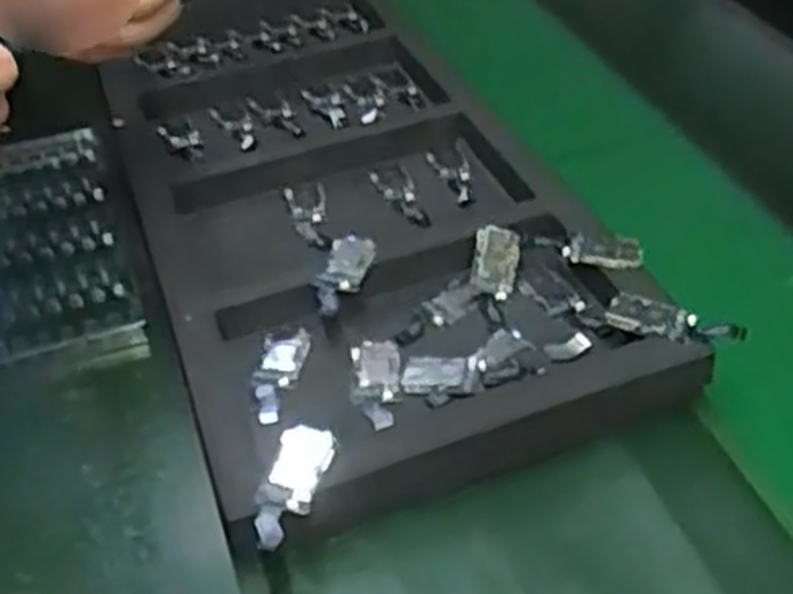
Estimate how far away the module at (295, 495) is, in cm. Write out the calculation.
Edge pixels: (315, 427), (262, 550)
Physical span ≈ 5.3 cm
Span in the image = √((315 - 262)² + (550 - 427)²) = 134 px
Focal length ≈ 1000 px
Distance from the camera = focal length · physical span / span in the image = 1000 · 5.3 / 134 = 39.6 cm
